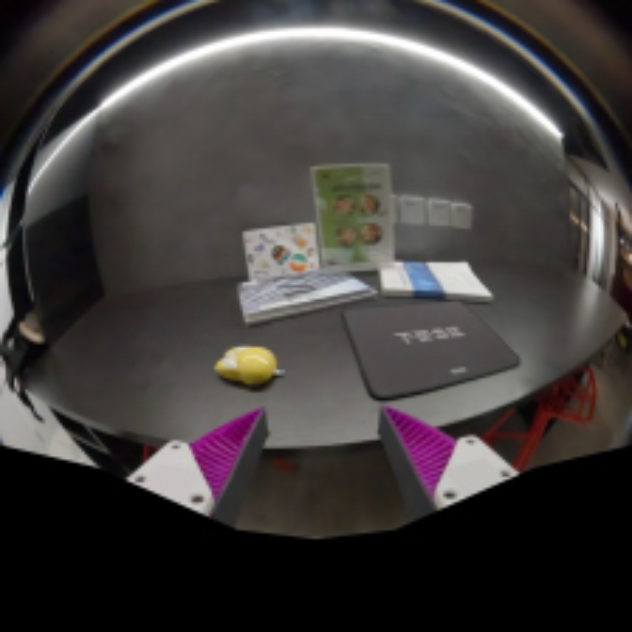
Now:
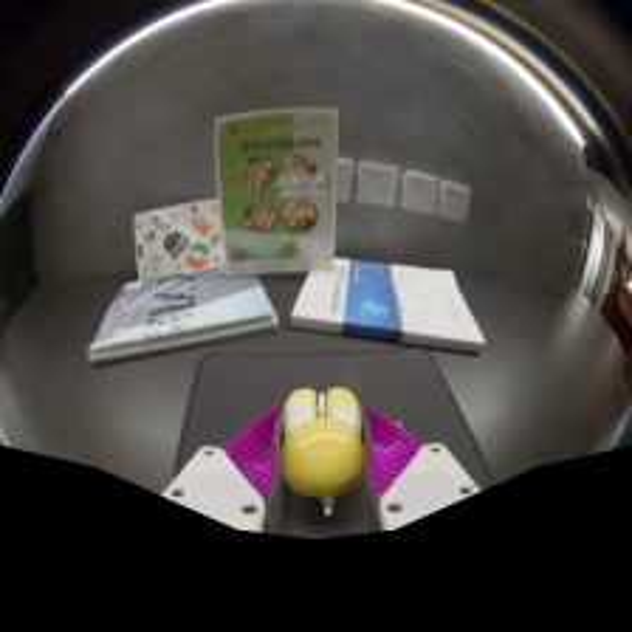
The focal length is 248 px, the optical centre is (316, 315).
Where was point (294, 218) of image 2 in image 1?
[368, 235]
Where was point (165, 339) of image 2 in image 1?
[307, 305]
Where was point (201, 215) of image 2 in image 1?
[299, 234]
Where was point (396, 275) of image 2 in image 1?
[432, 267]
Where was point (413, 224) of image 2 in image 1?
[437, 234]
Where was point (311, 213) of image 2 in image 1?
[379, 231]
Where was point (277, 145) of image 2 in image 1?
[355, 187]
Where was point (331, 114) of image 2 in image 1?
[385, 167]
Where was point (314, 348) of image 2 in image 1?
[400, 303]
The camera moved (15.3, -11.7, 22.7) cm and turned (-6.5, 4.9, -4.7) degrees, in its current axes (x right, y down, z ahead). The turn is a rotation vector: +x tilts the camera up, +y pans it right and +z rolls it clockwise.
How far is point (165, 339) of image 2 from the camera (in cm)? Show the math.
In image 1: (307, 305)
Lens distortion: too large to triangulate
Depth by eye ~ 28.7 cm
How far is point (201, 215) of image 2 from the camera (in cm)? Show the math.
In image 1: (299, 234)
Lens distortion: too large to triangulate
Depth by eye ~ 44.5 cm
